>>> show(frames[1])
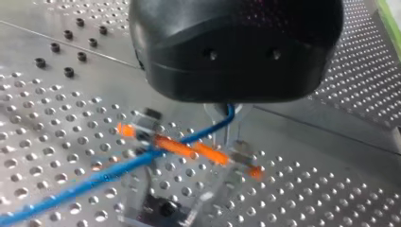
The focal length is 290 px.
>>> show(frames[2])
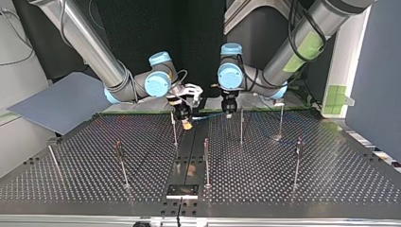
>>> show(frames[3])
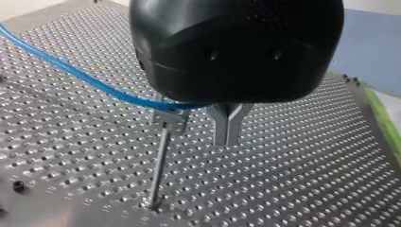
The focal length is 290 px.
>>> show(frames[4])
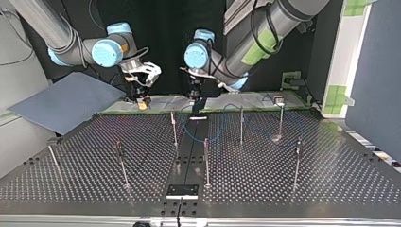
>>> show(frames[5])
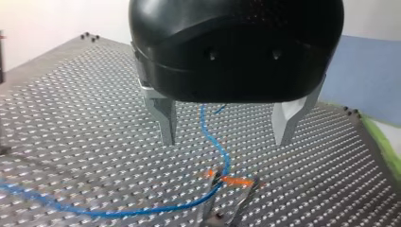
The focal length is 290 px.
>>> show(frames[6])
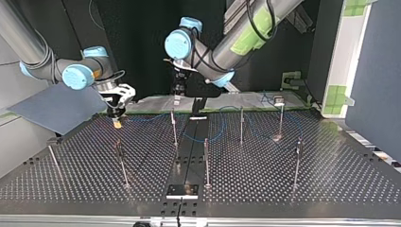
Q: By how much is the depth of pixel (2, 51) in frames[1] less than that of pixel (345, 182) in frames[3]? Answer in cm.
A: 12.8cm
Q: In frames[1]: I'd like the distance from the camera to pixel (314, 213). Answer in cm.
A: 27.7cm
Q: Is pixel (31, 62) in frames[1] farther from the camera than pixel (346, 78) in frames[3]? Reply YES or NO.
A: NO
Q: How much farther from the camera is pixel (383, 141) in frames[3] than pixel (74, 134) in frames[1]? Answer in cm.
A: 30.5cm
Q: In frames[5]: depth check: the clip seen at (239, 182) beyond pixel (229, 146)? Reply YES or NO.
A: NO
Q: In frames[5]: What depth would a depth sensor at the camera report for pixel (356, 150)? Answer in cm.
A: 64.2cm
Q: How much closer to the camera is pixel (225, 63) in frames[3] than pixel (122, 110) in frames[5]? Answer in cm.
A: 45.7cm
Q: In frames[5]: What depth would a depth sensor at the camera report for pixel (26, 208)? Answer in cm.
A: 32.6cm
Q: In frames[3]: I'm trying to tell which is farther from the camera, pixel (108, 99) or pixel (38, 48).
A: Pixel (38, 48)
